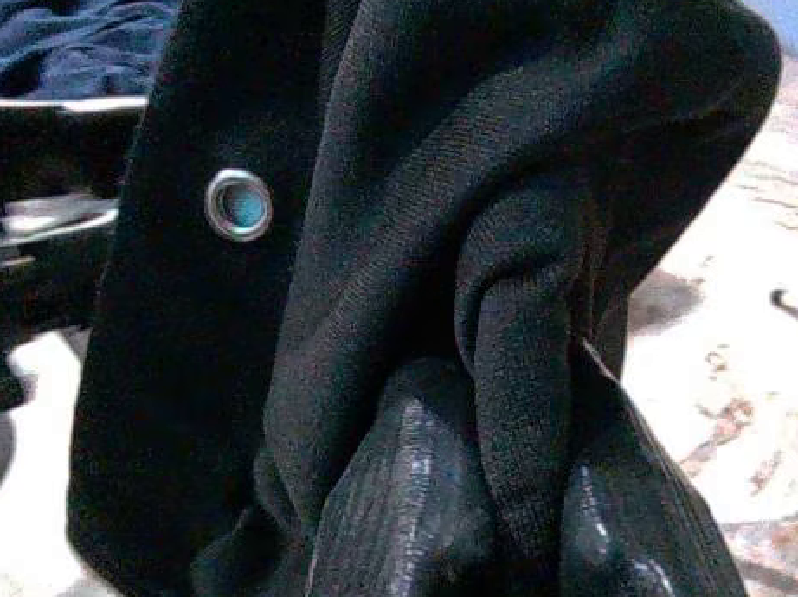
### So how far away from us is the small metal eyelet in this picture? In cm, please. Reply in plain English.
The small metal eyelet sits about 11.7 cm away.

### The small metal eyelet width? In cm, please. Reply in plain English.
Approximately 1.1 cm.

